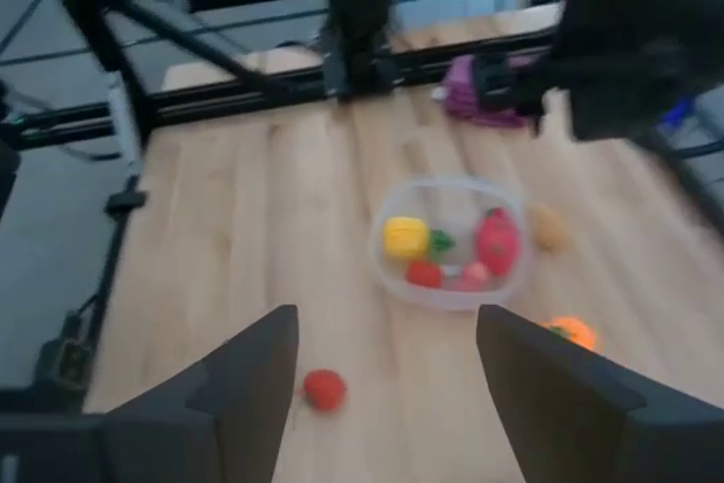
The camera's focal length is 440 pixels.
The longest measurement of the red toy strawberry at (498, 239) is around 7.6 cm.
